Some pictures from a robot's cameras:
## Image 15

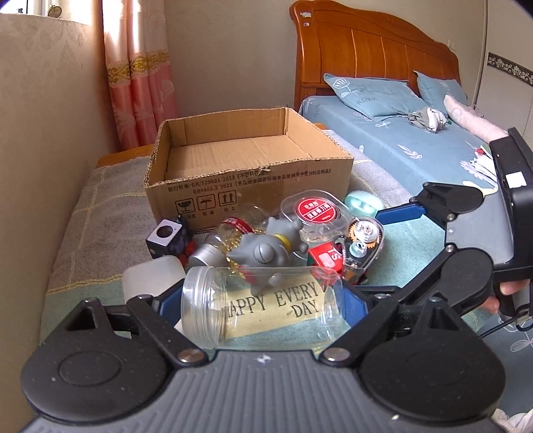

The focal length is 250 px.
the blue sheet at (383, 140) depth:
829 millimetres
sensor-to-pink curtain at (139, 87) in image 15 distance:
568 millimetres
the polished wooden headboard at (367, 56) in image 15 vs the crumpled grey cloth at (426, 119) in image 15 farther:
the polished wooden headboard
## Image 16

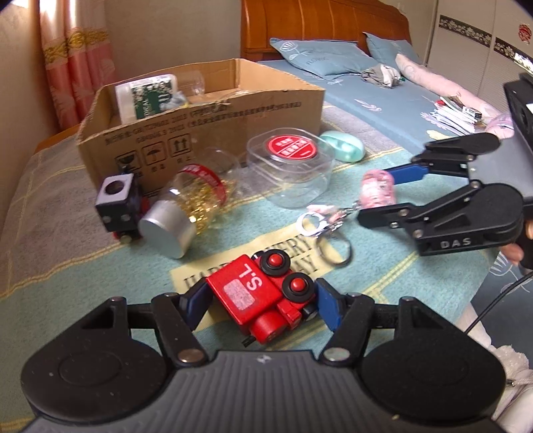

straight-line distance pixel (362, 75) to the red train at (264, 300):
1281 millimetres
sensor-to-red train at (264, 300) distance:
127 millimetres
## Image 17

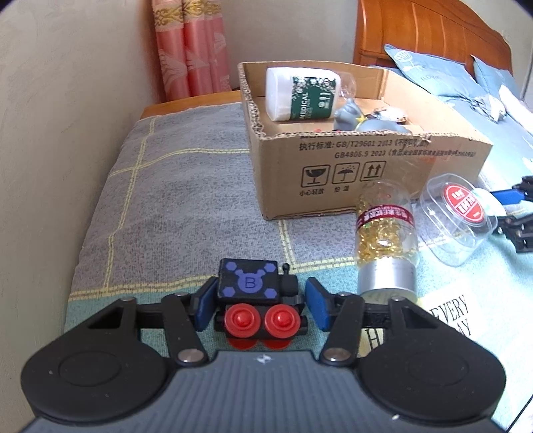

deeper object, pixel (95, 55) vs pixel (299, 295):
pixel (95, 55)
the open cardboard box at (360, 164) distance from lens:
167 millimetres
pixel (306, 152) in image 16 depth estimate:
213 millimetres
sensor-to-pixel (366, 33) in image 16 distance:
1275 millimetres
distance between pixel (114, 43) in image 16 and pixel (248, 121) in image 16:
1235 millimetres
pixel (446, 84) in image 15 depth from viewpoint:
1326 millimetres
